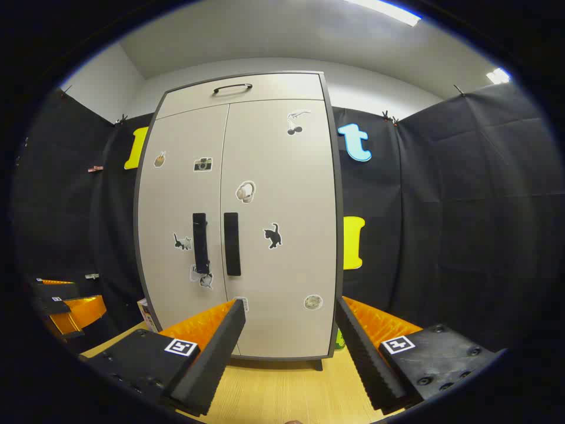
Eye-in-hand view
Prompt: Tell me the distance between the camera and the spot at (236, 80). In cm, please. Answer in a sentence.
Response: The z-distance from the camera to the spot at (236, 80) is 42.4cm.

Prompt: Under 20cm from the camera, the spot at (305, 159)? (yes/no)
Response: No.

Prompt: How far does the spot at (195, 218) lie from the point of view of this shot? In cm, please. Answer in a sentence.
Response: The spot at (195, 218) lies at roughly 36.6cm from the camera.

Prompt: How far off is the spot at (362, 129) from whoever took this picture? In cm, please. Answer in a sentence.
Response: The spot at (362, 129) is at a depth of 90.0cm.

